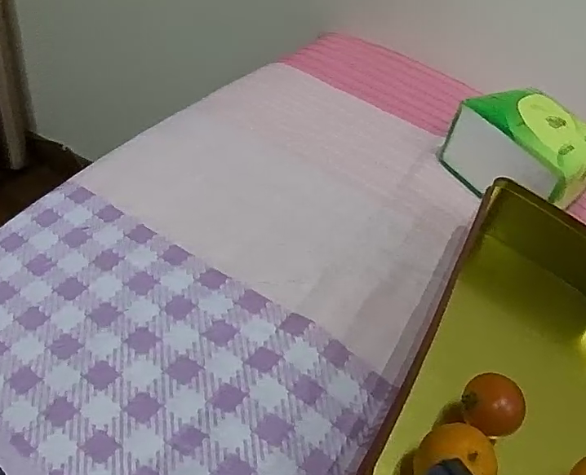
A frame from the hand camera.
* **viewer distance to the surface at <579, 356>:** 28 centimeters
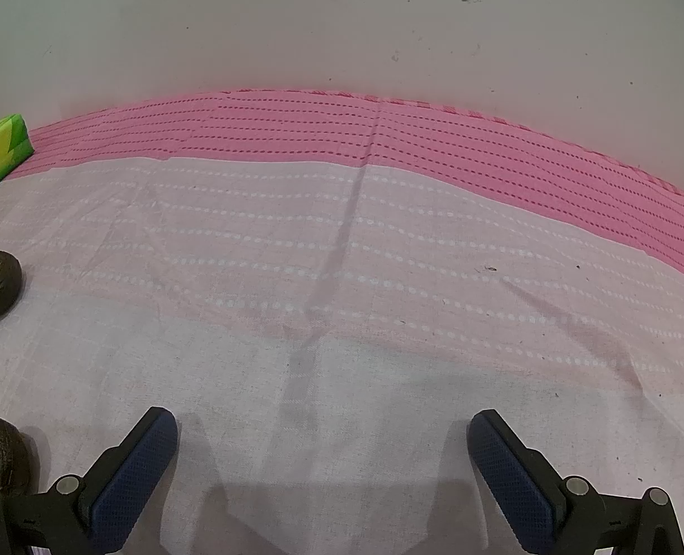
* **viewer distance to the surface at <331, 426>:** 11 centimeters
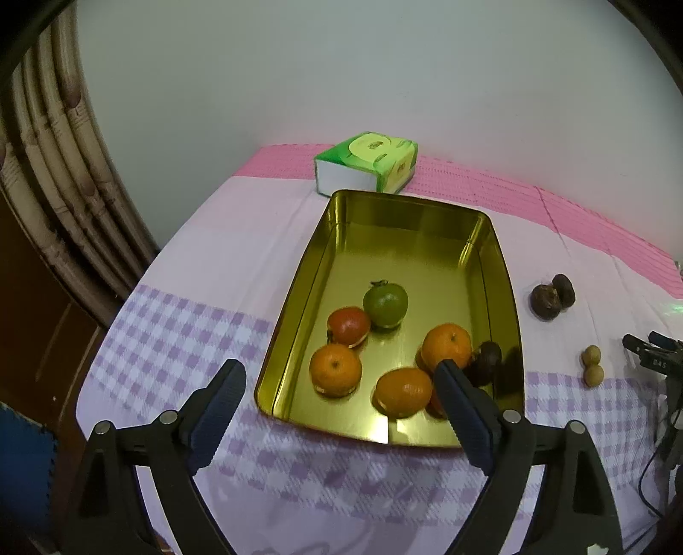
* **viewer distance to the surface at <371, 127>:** 42 centimeters
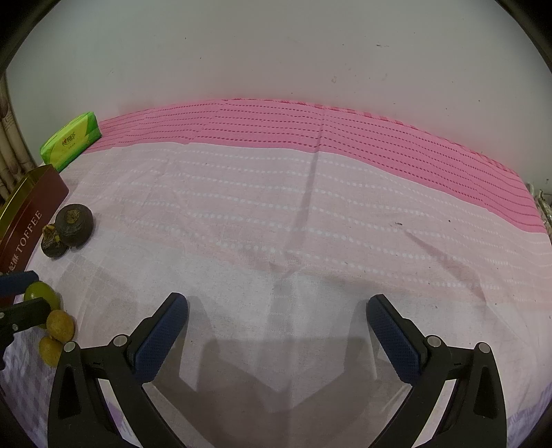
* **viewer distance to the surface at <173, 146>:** 22 centimeters
